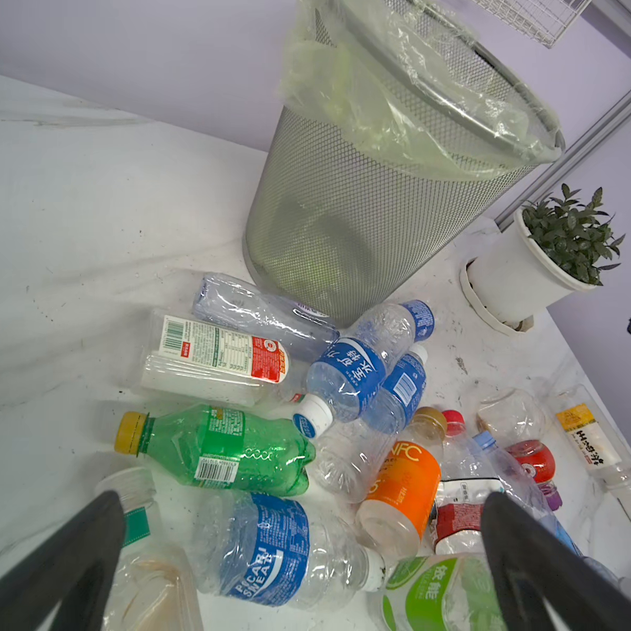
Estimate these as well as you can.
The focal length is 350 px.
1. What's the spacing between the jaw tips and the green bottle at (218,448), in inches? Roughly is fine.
~8 in
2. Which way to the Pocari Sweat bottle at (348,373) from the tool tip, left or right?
right
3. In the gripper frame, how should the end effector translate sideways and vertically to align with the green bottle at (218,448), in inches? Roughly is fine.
3 in to the left / 5 in down
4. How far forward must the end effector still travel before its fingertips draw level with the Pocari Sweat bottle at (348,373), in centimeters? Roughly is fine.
~20 cm
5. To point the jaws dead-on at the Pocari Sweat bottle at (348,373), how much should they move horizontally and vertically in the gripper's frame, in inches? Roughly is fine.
2 in to the right / 4 in down
